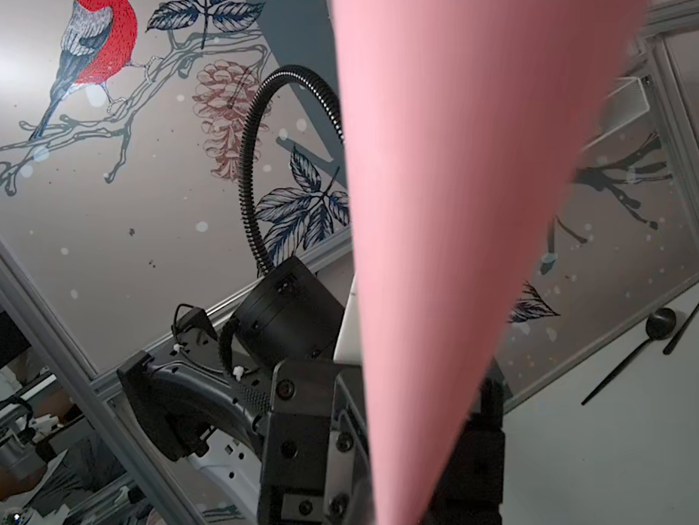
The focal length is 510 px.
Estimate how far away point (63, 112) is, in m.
0.709
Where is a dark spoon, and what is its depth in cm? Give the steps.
Location: (660, 323)
Edges: (580, 404), (674, 310)
Apparent span = √((674 − 580)² + (404 − 310)²) = 133 px
Physical span ≈ 20.4 cm
Distance = focal length × physical span / apparent span = 510 × 20.4 / 133 = 78.2 cm
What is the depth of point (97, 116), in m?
0.720
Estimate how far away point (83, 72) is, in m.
0.706
